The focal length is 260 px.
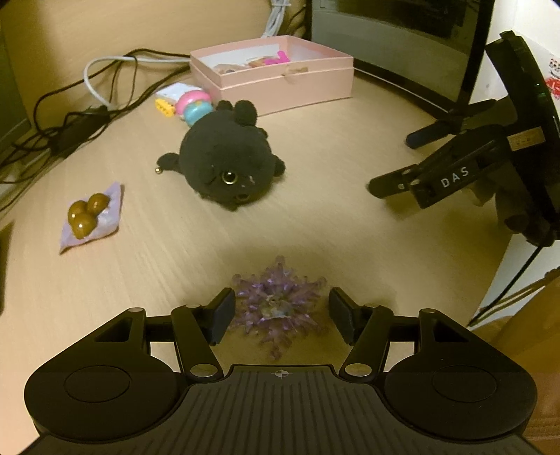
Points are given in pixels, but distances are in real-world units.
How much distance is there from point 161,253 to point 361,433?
0.619ft

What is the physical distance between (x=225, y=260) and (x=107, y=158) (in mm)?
241

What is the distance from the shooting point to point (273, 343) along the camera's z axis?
0.150 m

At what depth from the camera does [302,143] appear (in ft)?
0.899

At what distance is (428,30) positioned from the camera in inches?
10.21

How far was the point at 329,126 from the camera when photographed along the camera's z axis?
11.74 inches

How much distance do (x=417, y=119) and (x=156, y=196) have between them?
1.174 feet

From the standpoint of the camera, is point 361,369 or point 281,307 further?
point 281,307

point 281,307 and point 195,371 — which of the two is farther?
point 281,307

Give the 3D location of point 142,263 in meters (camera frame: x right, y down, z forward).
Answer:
(-0.109, 0.025, 0.185)

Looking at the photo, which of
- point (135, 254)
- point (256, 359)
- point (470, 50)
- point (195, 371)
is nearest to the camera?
point (195, 371)

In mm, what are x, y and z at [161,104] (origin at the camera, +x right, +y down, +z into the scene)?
(-186, -198, 344)

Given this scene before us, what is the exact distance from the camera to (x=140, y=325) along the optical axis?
78 mm

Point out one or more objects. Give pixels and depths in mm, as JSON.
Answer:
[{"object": "black plush toy", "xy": [227, 165], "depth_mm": 175}, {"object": "yellow block", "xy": [165, 106], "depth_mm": 336}, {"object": "pastel toy", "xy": [192, 105], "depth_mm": 291}]

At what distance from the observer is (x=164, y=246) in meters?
0.195

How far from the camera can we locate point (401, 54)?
318mm

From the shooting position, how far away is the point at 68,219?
0.205 meters

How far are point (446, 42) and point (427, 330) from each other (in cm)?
39.9
